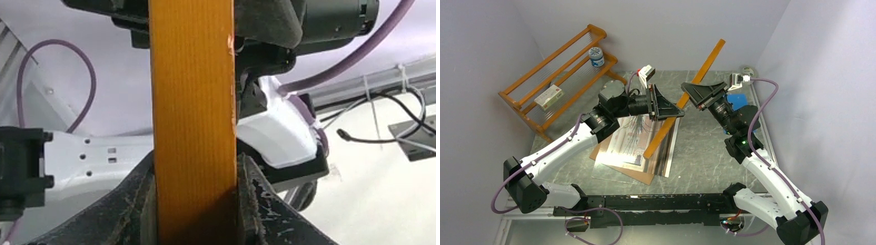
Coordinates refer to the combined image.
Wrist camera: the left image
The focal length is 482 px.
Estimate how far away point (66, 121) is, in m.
0.81
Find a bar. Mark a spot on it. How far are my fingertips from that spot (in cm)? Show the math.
Where the fingertips would meet: at (204, 162), depth ≈ 14.9 cm
Bar: at (190, 58), depth ≈ 11.3 cm
Forward = object depth - fingertip depth = 11.3 - 14.9 = -3.6 cm
Right of the fingertips ≈ -0.2 cm
Down from the fingertips ≈ -2.9 cm
Straight-line distance = √(forward² + right² + down²) = √((-3.6)² + (-0.2)² + (-2.9)²) = 4.6 cm
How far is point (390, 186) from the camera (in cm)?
107.8
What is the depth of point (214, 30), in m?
0.11
